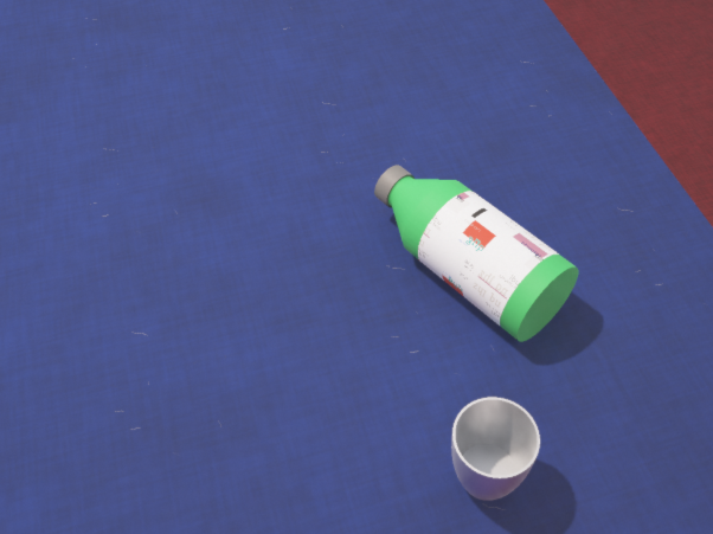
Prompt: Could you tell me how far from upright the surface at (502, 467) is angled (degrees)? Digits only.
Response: 90

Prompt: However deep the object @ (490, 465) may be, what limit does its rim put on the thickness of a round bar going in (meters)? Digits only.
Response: 0.05

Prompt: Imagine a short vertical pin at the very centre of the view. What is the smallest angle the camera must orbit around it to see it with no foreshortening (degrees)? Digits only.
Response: 53

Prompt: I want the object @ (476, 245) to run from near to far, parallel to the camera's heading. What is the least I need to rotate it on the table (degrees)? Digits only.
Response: 41

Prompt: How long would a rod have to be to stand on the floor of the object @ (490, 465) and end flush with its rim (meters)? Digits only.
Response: 0.05

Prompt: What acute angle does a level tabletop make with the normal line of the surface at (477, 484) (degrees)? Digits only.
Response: 5

